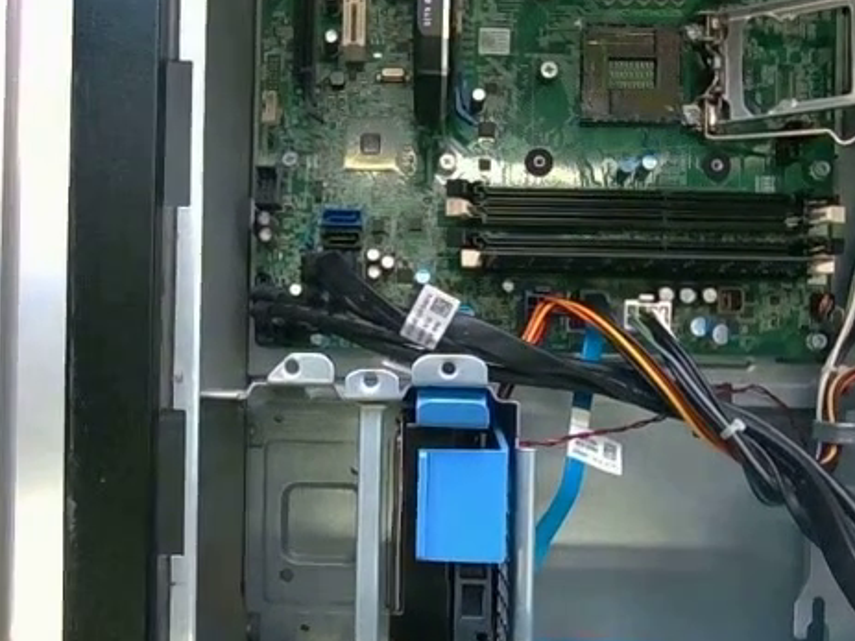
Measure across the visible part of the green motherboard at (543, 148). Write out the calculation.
True size ≈ 24.2 cm
Edges: (257, 140), (833, 157)
Size in pixels = √((833 − 257)² + (157 − 140)²) = 576 px
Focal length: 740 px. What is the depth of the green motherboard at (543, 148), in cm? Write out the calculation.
Depth = focal length × true size / size in pixels = 740 × 24.2 / 576 = 31.1 cm
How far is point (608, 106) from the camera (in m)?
0.306
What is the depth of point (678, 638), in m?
0.328
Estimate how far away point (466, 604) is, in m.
0.175
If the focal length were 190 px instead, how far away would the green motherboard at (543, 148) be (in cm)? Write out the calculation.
Depth = focal length × true size / size in pixels = 190 × 24.2 / 576 = 8.0 cm
